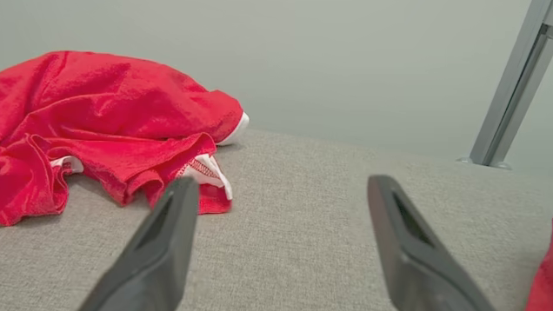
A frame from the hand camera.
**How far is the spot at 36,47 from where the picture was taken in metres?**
0.731 m

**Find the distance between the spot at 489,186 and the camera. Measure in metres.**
0.409 m

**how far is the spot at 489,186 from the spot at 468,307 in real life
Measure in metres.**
0.384 m

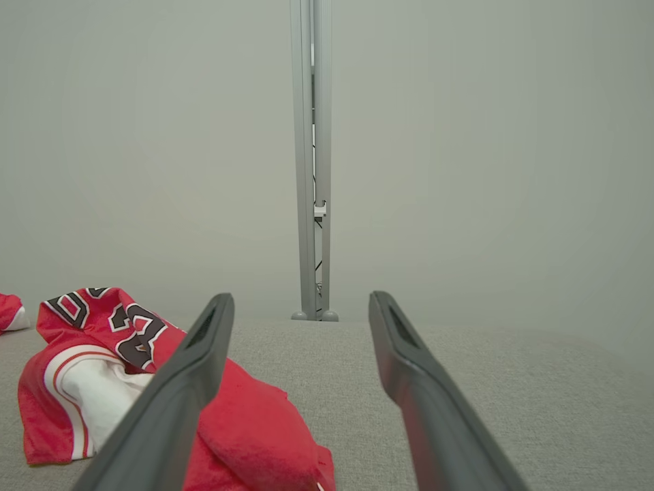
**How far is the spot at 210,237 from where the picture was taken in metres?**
0.728 m

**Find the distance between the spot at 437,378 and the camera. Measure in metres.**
0.075 m

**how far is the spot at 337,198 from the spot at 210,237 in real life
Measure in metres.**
0.292 m

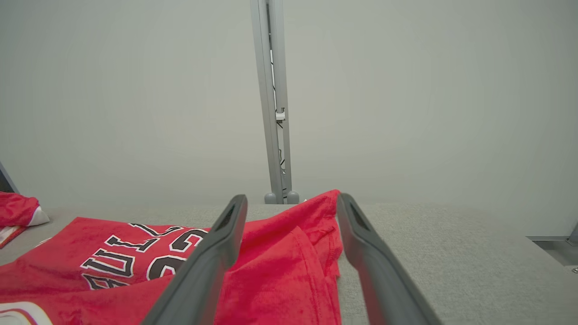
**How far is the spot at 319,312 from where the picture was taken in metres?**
0.201 m

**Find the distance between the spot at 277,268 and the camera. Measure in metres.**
0.237 m

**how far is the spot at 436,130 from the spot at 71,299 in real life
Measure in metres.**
0.745 m

